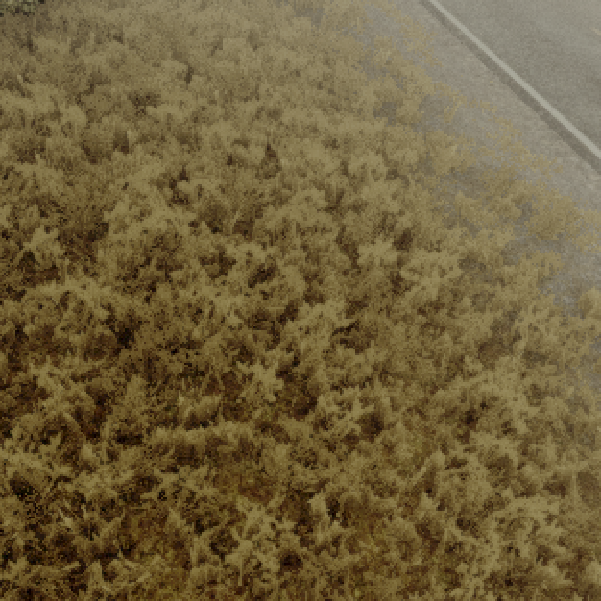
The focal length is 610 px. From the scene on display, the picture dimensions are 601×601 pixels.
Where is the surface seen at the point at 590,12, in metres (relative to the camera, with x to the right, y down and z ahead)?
(7.29, -7.25, 15.02)

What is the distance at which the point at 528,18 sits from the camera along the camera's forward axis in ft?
45.7

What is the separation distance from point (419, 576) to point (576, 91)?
10.1 meters

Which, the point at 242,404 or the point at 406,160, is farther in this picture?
the point at 406,160

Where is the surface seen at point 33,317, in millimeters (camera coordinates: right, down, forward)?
(-2663, 163, 6202)

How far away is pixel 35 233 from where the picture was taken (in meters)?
6.94

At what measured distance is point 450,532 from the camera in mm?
5299

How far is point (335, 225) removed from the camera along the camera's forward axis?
24.8 feet

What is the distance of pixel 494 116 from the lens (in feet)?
35.1

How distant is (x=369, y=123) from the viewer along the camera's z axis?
8.85 metres

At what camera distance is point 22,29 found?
9.56 m

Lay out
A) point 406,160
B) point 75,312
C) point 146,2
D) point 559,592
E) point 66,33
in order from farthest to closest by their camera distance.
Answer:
point 146,2 > point 66,33 > point 406,160 > point 75,312 > point 559,592

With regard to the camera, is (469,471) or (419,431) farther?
(419,431)

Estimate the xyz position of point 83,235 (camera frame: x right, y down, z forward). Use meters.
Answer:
(-2.54, -0.78, 7.23)

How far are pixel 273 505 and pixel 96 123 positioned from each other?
18.3 ft

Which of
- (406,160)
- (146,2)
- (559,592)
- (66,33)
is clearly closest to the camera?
(559,592)

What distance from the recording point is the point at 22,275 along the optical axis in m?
6.60

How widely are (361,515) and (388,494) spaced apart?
0.30m

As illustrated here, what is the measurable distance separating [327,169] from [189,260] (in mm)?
2478

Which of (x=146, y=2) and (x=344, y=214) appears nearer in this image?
(x=344, y=214)

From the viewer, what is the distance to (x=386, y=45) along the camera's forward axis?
38.5 ft

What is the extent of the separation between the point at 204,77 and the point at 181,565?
7.44 metres

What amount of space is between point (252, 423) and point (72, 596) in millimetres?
1938
